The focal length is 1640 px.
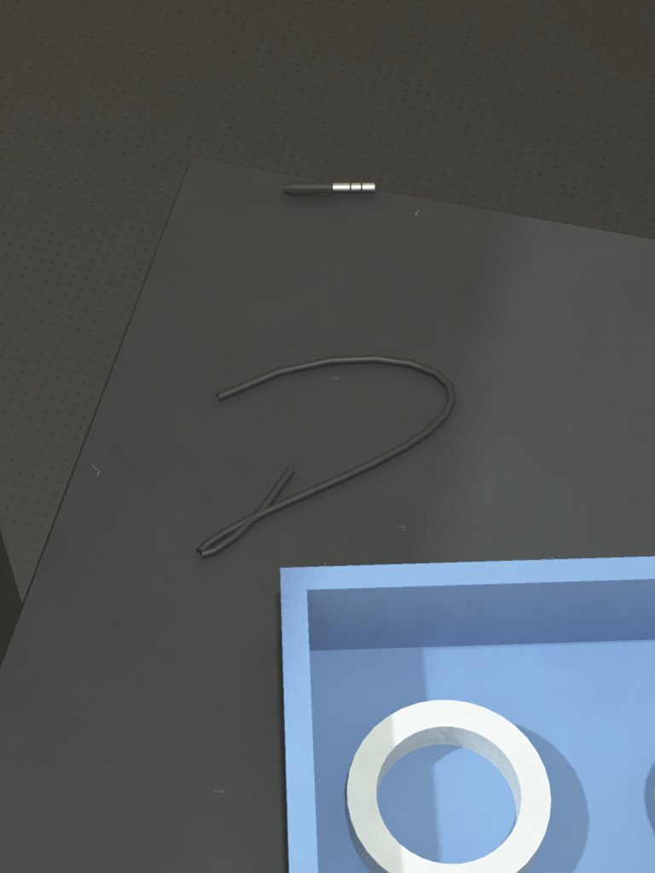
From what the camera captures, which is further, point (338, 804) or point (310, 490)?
point (310, 490)

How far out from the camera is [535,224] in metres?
1.11

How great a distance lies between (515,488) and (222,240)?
0.27 metres

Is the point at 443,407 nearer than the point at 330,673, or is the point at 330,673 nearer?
the point at 330,673

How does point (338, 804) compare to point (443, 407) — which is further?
point (443, 407)

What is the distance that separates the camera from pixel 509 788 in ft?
2.91

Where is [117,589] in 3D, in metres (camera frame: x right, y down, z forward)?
(-0.122, 0.089, 0.954)

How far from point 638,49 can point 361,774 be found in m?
1.73

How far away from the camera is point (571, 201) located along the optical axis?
219.9cm

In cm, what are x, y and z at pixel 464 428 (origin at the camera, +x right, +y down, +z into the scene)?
(8.5, -0.5, 102.1)

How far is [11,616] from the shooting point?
1.80 meters

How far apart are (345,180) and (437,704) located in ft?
4.65

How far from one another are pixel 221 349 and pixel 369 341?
96 millimetres

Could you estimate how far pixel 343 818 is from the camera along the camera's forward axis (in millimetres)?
875

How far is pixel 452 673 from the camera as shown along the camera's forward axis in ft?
3.03

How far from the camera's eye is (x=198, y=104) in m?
2.29

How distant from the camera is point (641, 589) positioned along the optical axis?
886 millimetres

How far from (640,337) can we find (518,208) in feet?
3.79

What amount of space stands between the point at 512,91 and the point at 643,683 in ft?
5.01

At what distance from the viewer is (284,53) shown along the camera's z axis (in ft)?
7.71

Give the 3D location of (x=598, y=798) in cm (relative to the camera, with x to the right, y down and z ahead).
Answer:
(14.6, 19.5, 88.3)
